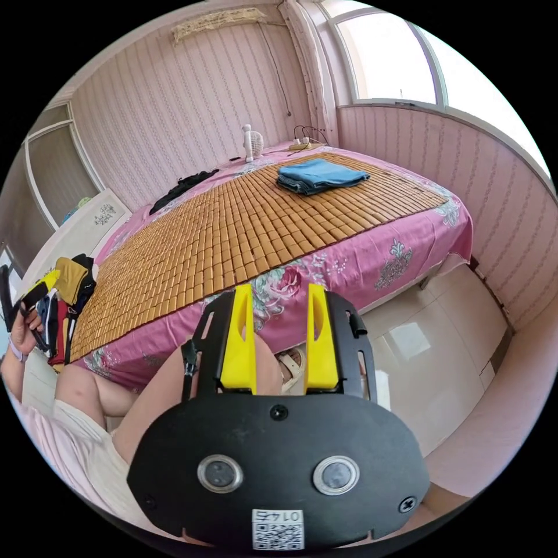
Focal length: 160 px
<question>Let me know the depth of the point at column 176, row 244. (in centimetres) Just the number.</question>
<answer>56</answer>
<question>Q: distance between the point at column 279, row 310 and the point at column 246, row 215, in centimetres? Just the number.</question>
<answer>36</answer>
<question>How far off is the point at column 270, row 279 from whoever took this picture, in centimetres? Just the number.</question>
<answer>34</answer>
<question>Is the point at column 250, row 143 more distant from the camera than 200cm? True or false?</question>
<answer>False</answer>
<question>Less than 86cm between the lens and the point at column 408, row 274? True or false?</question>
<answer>True</answer>
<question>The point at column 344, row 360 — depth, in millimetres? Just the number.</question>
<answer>65</answer>
